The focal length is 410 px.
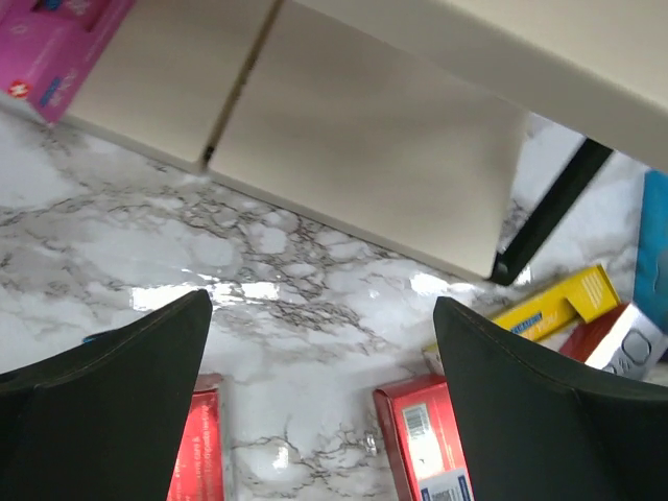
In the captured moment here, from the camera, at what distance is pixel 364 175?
0.31 metres

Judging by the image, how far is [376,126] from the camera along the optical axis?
323 mm

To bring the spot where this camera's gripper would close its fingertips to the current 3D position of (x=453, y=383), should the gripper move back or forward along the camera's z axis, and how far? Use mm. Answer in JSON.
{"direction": "back", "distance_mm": 23}

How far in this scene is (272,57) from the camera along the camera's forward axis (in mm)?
317

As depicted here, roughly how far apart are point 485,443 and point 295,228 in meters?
0.25

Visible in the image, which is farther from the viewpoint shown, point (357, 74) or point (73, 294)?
point (357, 74)

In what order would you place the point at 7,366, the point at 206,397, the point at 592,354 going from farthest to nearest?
1. the point at 592,354
2. the point at 7,366
3. the point at 206,397

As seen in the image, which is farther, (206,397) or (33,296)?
(33,296)

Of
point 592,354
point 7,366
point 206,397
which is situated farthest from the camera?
point 592,354

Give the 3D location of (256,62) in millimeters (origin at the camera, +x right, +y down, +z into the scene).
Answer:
(-62, -149, 314)

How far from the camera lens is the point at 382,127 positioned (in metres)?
0.32

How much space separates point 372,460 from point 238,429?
10.3 centimetres

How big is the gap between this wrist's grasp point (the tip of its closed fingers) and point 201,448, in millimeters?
155

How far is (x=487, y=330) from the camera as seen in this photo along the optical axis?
0.346 ft

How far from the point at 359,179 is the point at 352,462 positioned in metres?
0.21

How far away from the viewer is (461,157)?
33.2cm

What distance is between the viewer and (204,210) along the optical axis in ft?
1.03

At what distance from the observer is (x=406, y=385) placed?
29.9 cm

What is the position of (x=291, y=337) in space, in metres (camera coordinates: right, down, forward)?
(-0.034, 0.063, 0.312)

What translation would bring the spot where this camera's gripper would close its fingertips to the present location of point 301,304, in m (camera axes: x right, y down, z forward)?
(-0.021, 0.019, 0.168)

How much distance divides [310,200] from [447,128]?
0.13 meters

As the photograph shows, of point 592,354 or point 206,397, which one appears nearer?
point 206,397

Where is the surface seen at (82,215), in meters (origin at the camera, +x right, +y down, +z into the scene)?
(-0.187, -0.029, 0.299)

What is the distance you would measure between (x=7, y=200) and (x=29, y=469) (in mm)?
301

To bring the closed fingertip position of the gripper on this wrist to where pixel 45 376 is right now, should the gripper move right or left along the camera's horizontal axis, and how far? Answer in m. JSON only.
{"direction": "left", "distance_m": 0.052}

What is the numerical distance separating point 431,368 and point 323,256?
0.12m

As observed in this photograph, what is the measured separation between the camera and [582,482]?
6.3 centimetres
